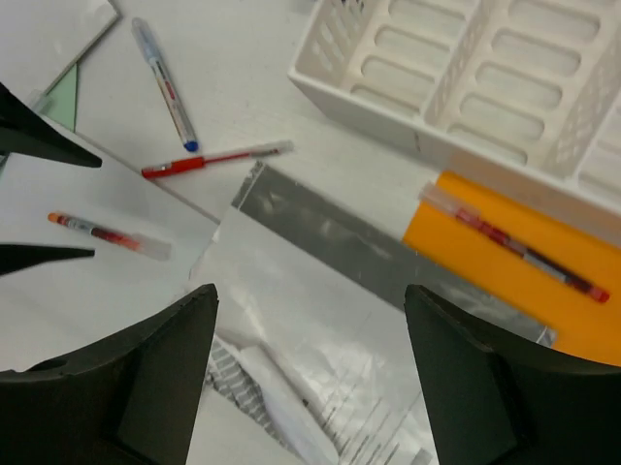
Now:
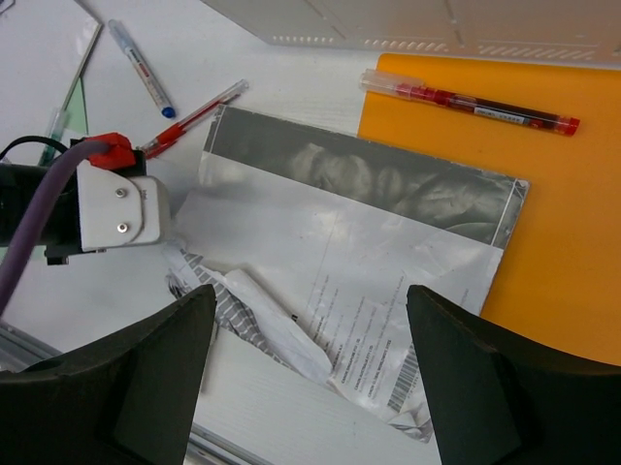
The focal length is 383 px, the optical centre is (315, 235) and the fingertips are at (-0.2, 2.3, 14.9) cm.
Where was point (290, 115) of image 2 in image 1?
[336, 197]
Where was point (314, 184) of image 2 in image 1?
[350, 276]
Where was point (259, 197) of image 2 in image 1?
[288, 272]
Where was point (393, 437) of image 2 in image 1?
out of view
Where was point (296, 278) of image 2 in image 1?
[314, 364]
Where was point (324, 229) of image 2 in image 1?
[353, 322]
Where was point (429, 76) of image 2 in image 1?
[486, 209]
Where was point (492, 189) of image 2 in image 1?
[523, 329]
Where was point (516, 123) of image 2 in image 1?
[558, 280]
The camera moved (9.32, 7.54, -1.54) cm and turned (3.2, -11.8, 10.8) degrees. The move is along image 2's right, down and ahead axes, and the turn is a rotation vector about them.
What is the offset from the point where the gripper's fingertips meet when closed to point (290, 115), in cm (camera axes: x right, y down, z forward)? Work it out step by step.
Match in image 1: (336, 197)
Lens distortion: small
Without the rotation = (336, 197) rotated by (-3.2, 11.8, -10.8) degrees = (411, 207)
Parallax in x = 411 - 290 = 121 px
Pixels from centre = 411 - 315 = 96 px
Depth = (focal length * move right - pixels from centre * move ahead) / parallax = (383 * 9.32 - 96 * (-1.54)) / 121 = (3569.56 - (-147.84)) / 121 = 3717.4 / 121 = 30.7 cm
Right of the camera = (x - centre x) * depth / focal length = (290 - 315) * 30.7 / 383 = -2.0 cm
Down from the camera = (y - centre y) * depth / focal length = (115 - 235) * 30.7 / 383 = -9.6 cm
Offset = (right, down, depth) - fingertips = (-2.0, -9.6, 30.7) - (-0.2, 2.3, 14.9) = (-1.8, -11.9, 15.8) cm
Is that point where the fingertips would close? no
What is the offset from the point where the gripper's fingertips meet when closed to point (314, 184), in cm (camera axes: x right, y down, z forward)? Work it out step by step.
Match in image 1: (350, 276)
Lens distortion: small
Without the rotation = (350, 276) rotated by (-3.2, 11.8, -10.8) degrees = (442, 285)
Parallax in x = 442 - 314 = 128 px
Pixels from centre = 442 - 315 = 127 px
Depth = (focal length * move right - pixels from centre * move ahead) / parallax = (383 * 9.32 - 127 * (-1.54)) / 128 = (3569.56 - (-195.58)) / 128 = 3765.14 / 128 = 29.4 cm
Right of the camera = (x - centre x) * depth / focal length = (314 - 315) * 29.4 / 383 = -0.1 cm
Down from the camera = (y - centre y) * depth / focal length = (184 - 235) * 29.4 / 383 = -3.9 cm
Offset = (right, down, depth) - fingertips = (-0.1, -3.9, 29.4) - (-0.2, 2.3, 14.9) = (0.1, -6.2, 14.5) cm
Is that point where the fingertips would close? no
